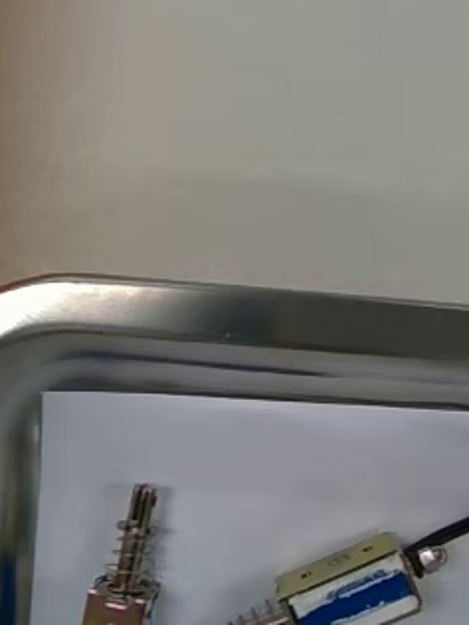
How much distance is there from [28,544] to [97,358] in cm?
4.7

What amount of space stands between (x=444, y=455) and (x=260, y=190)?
3.12 inches

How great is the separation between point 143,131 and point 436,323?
8.5cm

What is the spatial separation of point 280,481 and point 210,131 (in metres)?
0.087

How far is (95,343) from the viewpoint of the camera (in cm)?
16.5

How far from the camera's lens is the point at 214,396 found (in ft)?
0.609

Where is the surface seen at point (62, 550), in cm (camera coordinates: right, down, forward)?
(-4.0, 5.5, 18.4)

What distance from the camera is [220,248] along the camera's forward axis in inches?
7.50

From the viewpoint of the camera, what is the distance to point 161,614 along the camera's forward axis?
184mm

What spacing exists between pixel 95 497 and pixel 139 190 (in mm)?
73

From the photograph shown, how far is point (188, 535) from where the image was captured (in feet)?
0.605

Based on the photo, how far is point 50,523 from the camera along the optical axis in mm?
184

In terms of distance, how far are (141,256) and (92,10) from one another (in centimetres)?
6.1

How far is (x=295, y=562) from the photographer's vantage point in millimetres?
185

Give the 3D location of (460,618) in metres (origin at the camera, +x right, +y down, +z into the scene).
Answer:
(0.055, 0.075, 0.185)

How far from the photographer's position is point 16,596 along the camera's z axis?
0.595ft

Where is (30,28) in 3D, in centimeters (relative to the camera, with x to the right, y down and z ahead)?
(-4.9, -6.9, 19.2)

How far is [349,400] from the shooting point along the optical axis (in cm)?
18.6
